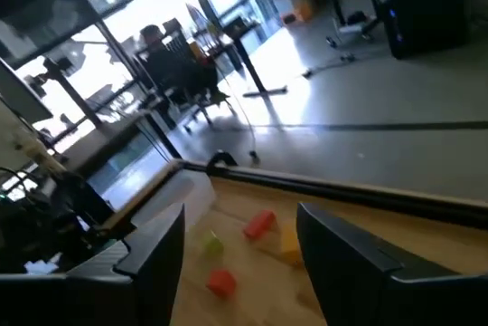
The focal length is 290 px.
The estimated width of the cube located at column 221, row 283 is 44 mm.
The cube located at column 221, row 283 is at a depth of 458 mm.
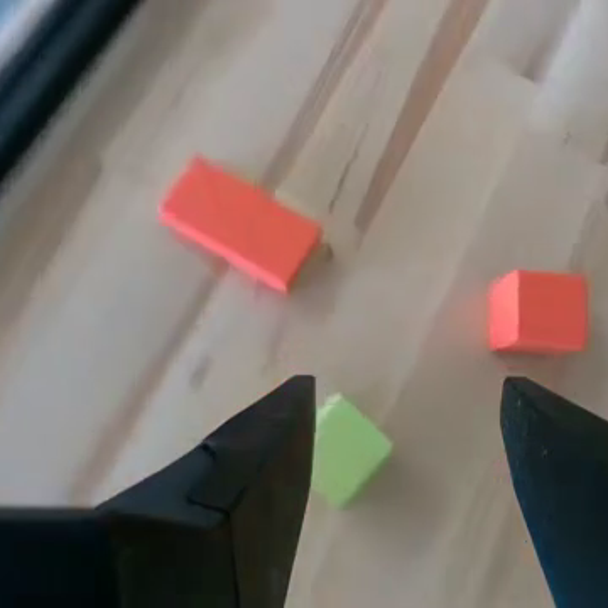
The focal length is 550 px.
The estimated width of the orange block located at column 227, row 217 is 32 mm.
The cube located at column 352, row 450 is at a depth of 195 mm.
